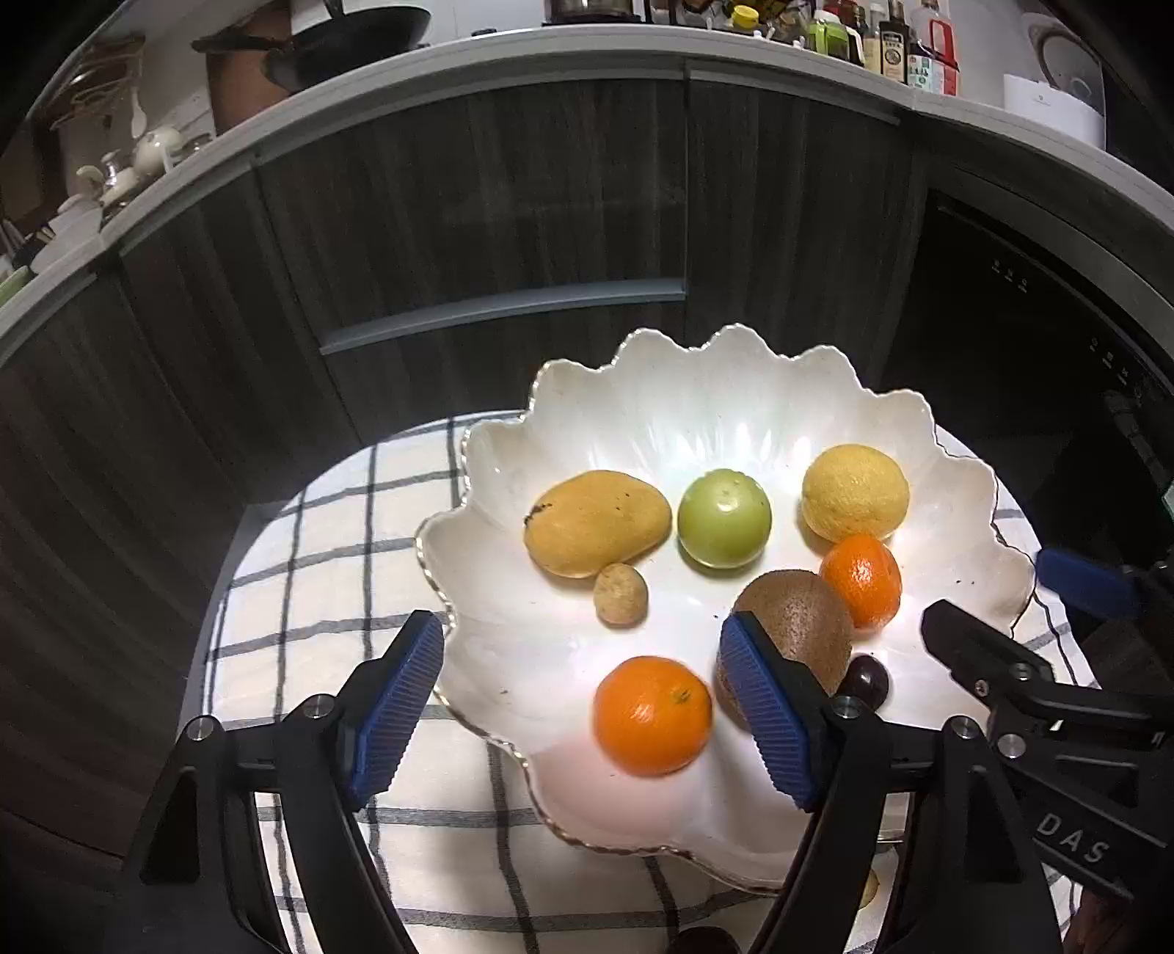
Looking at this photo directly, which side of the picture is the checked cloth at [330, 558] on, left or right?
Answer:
Left
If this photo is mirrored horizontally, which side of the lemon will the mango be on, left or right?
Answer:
Right
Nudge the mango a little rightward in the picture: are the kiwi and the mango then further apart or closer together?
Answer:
Closer together
